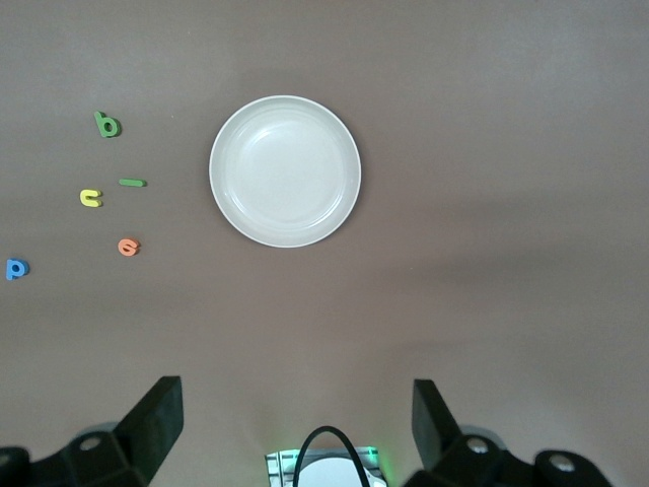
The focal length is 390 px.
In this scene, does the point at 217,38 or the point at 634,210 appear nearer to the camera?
the point at 217,38

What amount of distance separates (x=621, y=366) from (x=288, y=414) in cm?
55.1

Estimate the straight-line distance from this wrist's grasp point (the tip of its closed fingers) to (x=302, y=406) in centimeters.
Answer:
53.0

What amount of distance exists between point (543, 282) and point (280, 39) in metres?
0.508

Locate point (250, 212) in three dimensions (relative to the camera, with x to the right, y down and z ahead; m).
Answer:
(-0.106, -0.045, 0.546)

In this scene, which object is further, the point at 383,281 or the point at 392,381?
the point at 392,381

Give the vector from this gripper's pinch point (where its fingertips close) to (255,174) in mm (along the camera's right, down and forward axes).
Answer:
(-87, -156, 370)

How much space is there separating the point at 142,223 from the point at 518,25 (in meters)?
0.564

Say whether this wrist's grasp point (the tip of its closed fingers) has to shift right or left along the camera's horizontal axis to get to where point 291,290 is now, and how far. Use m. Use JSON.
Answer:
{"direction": "left", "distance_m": 0.042}

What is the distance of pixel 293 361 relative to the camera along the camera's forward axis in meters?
0.625

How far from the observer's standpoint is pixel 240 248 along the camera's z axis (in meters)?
0.569

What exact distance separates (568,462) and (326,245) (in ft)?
1.579

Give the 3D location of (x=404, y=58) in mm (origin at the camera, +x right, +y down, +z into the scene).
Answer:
(98, -238, 497)

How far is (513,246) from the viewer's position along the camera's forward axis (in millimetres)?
573

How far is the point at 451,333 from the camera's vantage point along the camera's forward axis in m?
0.614

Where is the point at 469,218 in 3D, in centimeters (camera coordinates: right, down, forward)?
(20.3, -3.8, 56.0)

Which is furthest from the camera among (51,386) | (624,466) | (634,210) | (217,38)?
(624,466)

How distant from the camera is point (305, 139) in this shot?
1.710ft

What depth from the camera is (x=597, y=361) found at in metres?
0.631

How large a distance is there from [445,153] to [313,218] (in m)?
0.201

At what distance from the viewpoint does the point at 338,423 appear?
2.170 ft

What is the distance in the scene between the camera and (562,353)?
62.6cm

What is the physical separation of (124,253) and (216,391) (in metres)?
0.265

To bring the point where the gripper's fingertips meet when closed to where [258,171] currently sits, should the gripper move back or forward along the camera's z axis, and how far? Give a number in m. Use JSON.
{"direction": "forward", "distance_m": 0.369}

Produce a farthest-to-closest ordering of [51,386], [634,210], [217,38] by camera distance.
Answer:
1. [51,386]
2. [634,210]
3. [217,38]

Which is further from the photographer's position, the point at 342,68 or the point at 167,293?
the point at 167,293

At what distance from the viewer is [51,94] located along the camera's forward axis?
504mm
